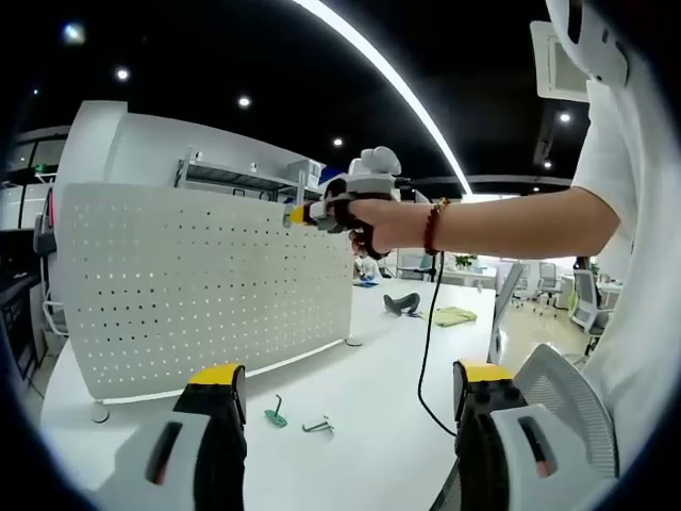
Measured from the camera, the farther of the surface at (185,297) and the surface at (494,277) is the surface at (494,277).
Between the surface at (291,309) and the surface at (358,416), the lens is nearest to the surface at (358,416).
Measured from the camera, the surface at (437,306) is 112.3 cm away.
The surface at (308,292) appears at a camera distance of 53.5 cm.
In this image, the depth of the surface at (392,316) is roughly 93.5 cm.
